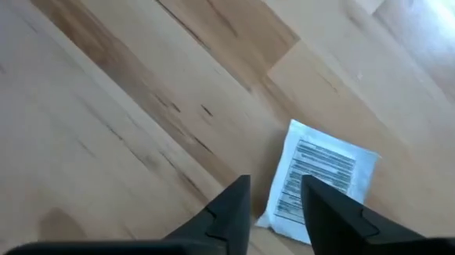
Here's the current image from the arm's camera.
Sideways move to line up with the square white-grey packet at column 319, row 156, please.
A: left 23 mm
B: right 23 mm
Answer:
B: right 23 mm
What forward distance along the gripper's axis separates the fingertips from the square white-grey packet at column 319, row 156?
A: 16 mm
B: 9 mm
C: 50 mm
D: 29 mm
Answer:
D: 29 mm
